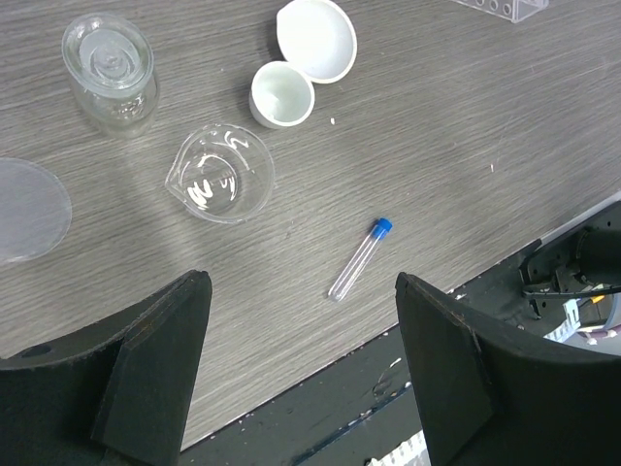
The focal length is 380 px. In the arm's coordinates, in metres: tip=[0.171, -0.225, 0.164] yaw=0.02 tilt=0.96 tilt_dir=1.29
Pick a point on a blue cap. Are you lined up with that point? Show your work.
Blue cap: pixel (382, 227)
Spot straight below the gripper: (226, 262)
Gap right in the image ~ 0.132 m
Gap up in the image ~ 0.028 m
Image right, in the arm's axes = (cos(yaw), sin(yaw)) = (cos(0.02), sin(0.02)) = (1.000, 0.020)
Image up, in the arm's axes = (-sin(yaw), cos(yaw)) = (-0.020, 1.000)
Move = gap right * image right + gap up * image up = 0.132 * (1.000, 0.020) + 0.028 * (-0.020, 1.000) = (0.131, 0.031) m
Target = tip + move = (0.171, -0.225) + (0.131, 0.031) = (0.302, -0.194) m
Distance to move = sqrt(0.131**2 + 0.031**2) = 0.135 m
Lined up (within 0.02 m)? 0.135 >= 0.02, so no
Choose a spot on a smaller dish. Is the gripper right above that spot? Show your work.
Smaller dish: pixel (315, 33)
Spot straight below the gripper: (226, 262)
Gap right in the image ~ 0.065 m
Gap up in the image ~ 0.180 m
Image right, in the arm's axes = (cos(yaw), sin(yaw)) = (cos(0.02), sin(0.02)) = (1.000, 0.020)
Image up, in the arm's axes = (-sin(yaw), cos(yaw)) = (-0.020, 1.000)
Move = gap right * image right + gap up * image up = 0.065 * (1.000, 0.020) + 0.180 * (-0.020, 1.000) = (0.061, 0.181) m
Target = tip + move = (0.171, -0.225) + (0.061, 0.181) = (0.232, -0.044) m
Distance to move = sqrt(0.061**2 + 0.181**2) = 0.191 m
Lined up (within 0.02 m)? 0.191 >= 0.02, so no
